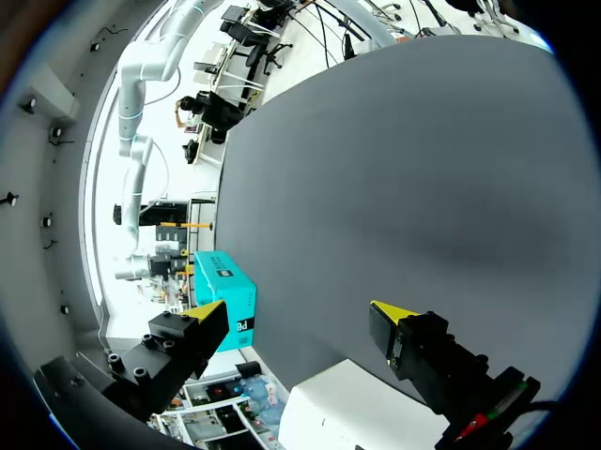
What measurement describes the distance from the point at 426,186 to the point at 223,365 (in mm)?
3529

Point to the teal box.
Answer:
(225,296)

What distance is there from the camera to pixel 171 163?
253.5 cm

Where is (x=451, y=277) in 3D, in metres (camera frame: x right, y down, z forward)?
(0.213, 0.067, 0.211)

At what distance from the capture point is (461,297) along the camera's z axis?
19.3 centimetres

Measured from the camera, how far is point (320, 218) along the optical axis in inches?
16.72

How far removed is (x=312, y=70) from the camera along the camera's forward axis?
162.0 cm

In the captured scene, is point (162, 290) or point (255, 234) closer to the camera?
point (255, 234)

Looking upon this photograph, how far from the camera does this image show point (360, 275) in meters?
0.340

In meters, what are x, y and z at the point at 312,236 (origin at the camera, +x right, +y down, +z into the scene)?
(0.031, 0.015, 0.444)

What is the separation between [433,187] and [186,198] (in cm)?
329.1

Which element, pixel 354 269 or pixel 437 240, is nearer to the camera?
pixel 437 240

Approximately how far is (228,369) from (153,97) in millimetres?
4619

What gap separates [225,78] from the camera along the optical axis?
251.8cm

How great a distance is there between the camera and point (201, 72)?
2.259 m

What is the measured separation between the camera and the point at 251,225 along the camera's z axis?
70.3 centimetres

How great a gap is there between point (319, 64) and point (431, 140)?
2.058 m

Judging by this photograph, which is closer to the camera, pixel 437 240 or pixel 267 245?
pixel 437 240
